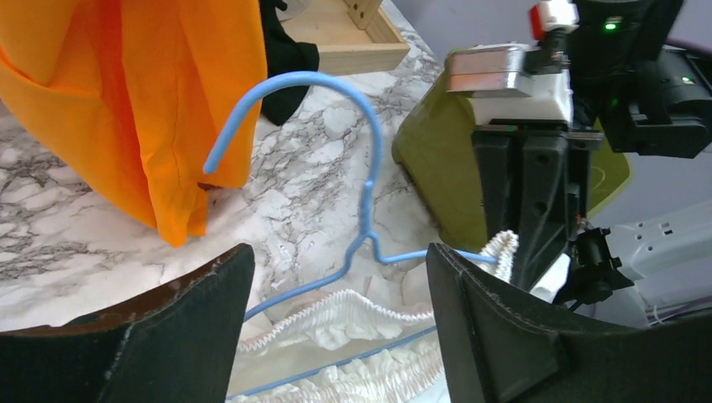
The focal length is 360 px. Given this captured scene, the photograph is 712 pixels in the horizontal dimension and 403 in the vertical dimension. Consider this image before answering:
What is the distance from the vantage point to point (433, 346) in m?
0.258

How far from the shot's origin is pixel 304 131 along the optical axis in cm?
50.5

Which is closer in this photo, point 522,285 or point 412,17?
point 522,285

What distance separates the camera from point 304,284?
0.399m

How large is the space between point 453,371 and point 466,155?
0.381 meters

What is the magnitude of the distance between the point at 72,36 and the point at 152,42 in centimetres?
3.9

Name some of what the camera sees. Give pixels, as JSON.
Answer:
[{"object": "blue wire hanger", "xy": [376, 151]}]

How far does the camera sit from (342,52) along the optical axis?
554 millimetres

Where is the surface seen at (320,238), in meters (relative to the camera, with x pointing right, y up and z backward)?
(-0.047, -0.040, -0.437)

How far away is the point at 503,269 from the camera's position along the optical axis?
23.5 cm

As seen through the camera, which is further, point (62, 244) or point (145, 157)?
point (62, 244)

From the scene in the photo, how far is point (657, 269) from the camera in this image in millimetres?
446

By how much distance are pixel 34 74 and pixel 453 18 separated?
0.822m

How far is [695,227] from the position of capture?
0.415m

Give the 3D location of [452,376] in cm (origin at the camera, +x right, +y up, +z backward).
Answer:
(2.9, -5.4, -11.4)

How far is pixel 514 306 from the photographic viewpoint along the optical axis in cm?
8.3

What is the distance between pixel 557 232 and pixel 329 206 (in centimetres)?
27.9

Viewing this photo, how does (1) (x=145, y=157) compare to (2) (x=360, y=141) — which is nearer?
(1) (x=145, y=157)
